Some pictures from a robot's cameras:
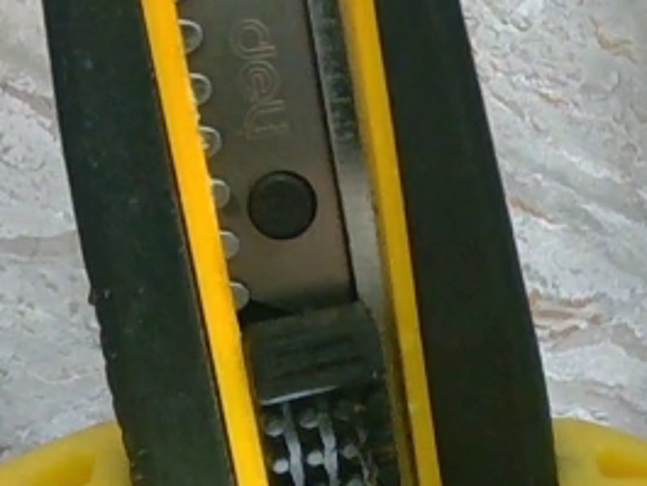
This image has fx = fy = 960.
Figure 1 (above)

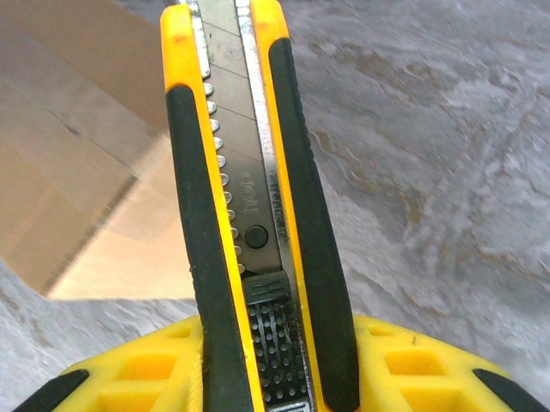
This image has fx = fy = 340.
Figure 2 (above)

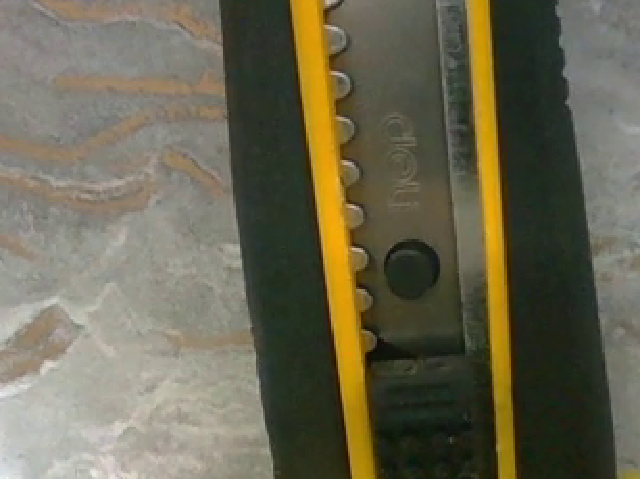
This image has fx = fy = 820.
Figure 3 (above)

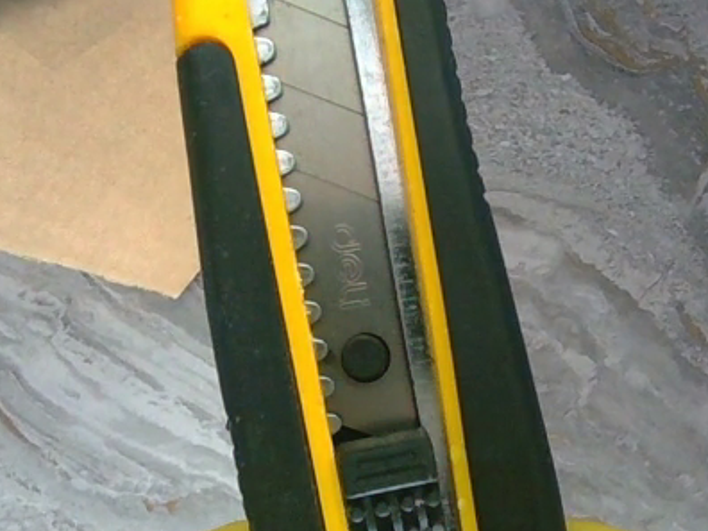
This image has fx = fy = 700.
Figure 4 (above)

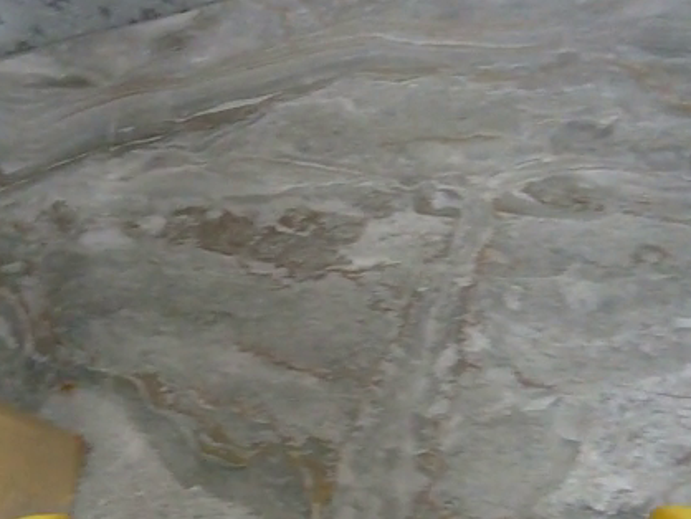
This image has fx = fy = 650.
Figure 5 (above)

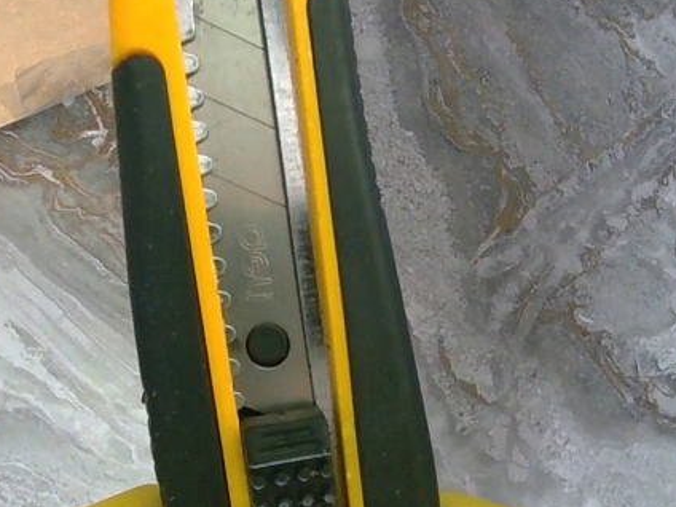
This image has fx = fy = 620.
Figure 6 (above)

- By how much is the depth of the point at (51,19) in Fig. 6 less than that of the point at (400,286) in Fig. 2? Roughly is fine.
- 60 mm
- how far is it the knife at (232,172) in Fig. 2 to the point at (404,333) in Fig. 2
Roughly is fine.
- 54 mm
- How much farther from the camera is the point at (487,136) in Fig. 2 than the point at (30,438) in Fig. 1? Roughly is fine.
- 66 mm
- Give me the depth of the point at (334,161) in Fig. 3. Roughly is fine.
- 77 mm
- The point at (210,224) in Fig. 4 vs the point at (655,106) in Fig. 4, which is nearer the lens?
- the point at (210,224) in Fig. 4
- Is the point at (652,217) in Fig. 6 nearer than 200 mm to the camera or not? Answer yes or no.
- no
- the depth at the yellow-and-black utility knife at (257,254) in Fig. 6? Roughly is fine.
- 80 mm
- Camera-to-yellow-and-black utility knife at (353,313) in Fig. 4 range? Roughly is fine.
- 80 mm
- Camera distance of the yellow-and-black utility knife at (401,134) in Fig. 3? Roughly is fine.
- 79 mm
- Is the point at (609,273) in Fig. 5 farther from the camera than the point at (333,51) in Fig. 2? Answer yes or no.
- no
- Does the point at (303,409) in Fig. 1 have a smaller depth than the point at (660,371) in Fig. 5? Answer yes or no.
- yes
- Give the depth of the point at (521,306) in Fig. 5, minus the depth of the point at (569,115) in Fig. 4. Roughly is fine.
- 49 mm
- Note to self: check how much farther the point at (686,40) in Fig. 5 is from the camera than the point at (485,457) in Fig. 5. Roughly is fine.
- 88 mm
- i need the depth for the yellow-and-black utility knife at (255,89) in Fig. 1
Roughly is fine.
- 81 mm
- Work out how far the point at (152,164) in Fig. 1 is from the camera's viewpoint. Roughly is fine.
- 71 mm
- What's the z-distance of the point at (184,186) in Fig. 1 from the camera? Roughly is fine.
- 72 mm
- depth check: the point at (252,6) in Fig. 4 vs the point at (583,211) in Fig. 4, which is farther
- the point at (583,211) in Fig. 4
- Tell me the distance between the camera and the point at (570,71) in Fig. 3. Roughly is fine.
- 83 mm
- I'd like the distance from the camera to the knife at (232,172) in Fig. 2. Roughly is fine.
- 78 mm
